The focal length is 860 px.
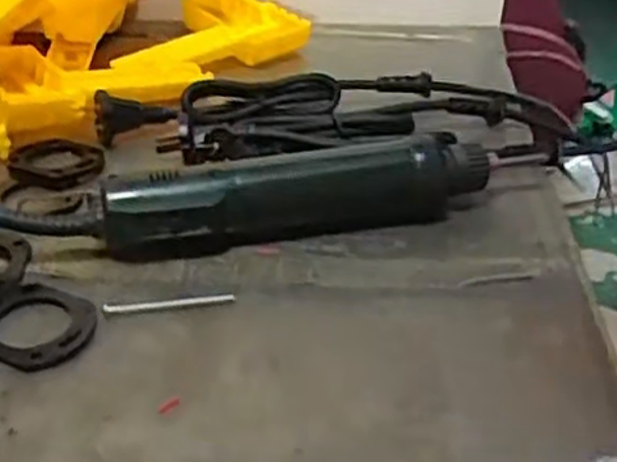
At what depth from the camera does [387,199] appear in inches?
18.46

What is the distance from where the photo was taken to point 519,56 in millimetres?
1256

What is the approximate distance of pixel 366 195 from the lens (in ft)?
1.526

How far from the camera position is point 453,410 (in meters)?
0.359

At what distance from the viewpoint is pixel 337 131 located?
53.4cm

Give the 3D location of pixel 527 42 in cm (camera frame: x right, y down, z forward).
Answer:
(32.4, -28.2, 130.9)

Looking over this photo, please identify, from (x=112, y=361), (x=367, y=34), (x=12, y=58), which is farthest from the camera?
(x=367, y=34)

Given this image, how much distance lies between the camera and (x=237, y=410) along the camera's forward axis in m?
0.353

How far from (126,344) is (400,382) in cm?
12.2

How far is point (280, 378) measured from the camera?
36.8cm

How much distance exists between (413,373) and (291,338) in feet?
0.182

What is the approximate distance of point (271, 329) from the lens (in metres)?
0.396

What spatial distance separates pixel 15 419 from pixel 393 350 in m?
0.166

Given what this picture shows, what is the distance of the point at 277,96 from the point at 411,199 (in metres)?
0.139

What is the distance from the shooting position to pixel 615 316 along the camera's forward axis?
157.8 cm

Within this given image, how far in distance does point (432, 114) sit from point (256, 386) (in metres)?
0.259

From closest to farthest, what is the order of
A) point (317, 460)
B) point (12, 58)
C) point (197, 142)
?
point (317, 460) → point (197, 142) → point (12, 58)

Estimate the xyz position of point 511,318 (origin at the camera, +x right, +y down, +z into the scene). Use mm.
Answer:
(93, 40, 408)

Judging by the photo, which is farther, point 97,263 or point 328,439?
point 97,263

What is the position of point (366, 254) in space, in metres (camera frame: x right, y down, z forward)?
(0.030, 0.012, 0.453)

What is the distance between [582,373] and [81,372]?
213mm

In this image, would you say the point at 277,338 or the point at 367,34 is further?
the point at 367,34

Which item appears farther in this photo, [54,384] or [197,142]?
[197,142]
